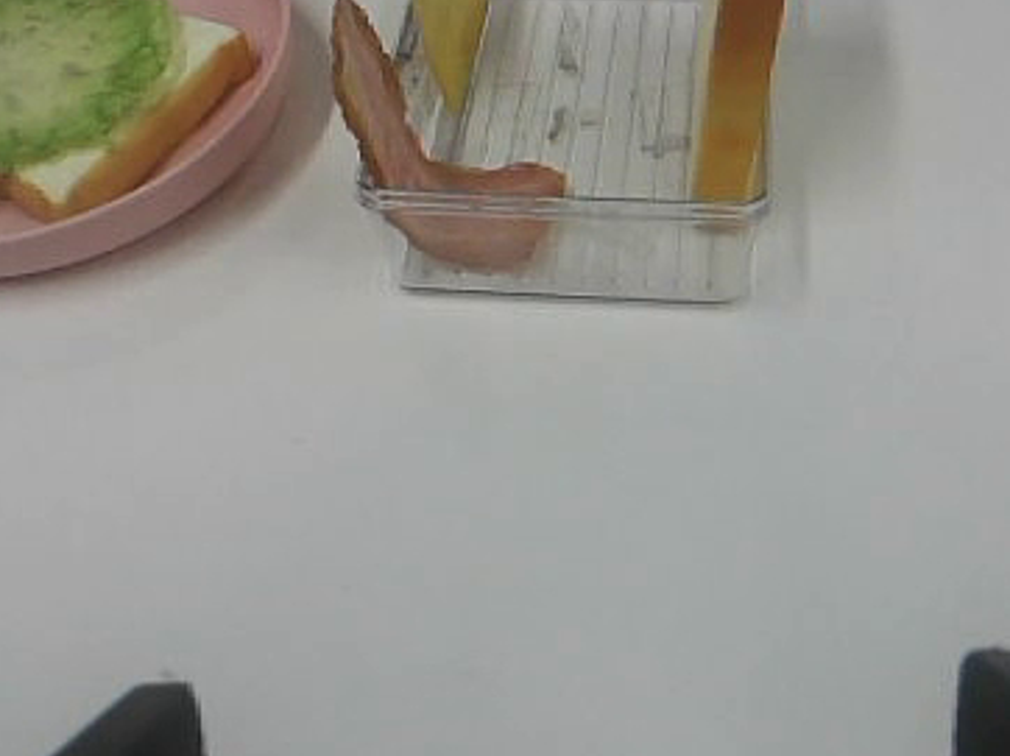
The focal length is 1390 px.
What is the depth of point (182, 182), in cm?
48.5
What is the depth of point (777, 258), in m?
0.484
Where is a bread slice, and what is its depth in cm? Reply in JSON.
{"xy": [51, 188], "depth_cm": 48.7}
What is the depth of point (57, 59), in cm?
52.3
